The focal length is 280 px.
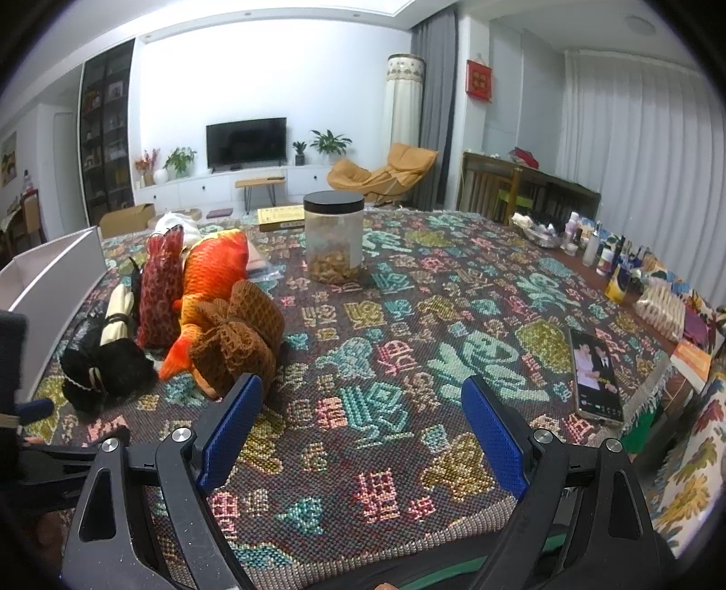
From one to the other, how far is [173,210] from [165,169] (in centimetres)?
49.4

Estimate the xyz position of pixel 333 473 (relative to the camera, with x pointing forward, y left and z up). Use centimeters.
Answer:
(17.3, 1.8, -12.3)

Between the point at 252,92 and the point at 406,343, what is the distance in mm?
3103

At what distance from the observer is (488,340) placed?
0.304 m

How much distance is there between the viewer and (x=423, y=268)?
1.513 ft

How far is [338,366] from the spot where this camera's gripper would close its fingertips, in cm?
14.1

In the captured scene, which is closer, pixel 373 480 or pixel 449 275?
pixel 373 480

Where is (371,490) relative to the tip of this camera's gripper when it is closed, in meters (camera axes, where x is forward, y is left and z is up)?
(0.032, -0.007, -0.094)

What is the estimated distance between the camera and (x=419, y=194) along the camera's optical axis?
253.9cm

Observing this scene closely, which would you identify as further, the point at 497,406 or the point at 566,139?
the point at 566,139

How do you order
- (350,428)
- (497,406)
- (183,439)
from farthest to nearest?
(350,428), (497,406), (183,439)

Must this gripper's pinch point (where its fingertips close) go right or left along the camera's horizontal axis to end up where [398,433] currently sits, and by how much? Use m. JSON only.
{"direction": "right", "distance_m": 0.030}

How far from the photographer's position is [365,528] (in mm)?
138

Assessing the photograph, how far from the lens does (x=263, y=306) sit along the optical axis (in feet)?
0.793

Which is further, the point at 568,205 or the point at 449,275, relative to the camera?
the point at 568,205

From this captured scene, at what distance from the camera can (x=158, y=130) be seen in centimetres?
202.9

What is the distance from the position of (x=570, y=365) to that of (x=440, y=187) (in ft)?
8.584

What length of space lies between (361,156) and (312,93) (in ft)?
2.978

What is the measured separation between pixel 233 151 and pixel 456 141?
2242mm

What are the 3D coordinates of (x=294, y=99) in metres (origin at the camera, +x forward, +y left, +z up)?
(2.310, 0.673, 2.088)

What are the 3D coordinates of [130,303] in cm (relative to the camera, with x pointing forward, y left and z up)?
(27.0, 29.0, -0.4)

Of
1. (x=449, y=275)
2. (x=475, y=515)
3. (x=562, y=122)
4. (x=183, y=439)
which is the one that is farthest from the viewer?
(x=562, y=122)

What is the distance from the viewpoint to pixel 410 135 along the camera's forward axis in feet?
8.200

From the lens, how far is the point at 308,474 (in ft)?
0.559

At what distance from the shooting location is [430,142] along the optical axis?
95.39 inches

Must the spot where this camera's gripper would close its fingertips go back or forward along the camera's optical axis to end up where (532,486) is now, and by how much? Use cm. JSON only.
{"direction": "back", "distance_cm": 8.2}

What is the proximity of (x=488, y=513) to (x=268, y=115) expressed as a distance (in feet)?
10.468
